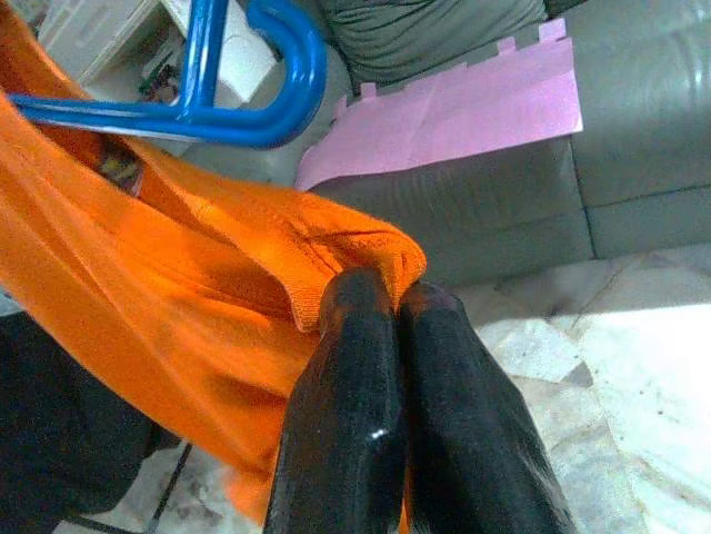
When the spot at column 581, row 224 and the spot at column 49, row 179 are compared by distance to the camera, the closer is the spot at column 49, row 179.
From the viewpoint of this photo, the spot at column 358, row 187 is 855 millimetres away.
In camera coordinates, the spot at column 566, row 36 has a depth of 896 millimetres.
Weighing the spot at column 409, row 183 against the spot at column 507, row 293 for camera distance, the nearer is the spot at column 409, row 183.
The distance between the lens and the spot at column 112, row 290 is 143 millimetres.
